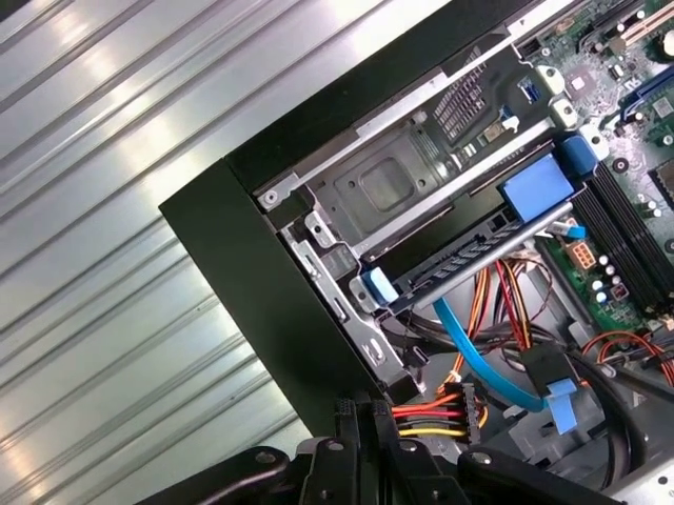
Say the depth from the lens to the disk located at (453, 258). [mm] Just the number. 194
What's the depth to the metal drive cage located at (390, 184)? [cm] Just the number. 34.3
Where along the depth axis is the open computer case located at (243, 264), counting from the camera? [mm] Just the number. 176
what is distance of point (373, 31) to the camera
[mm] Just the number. 345
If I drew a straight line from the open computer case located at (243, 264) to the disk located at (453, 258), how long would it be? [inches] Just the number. 3.8
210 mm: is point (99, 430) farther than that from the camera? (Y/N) Y.
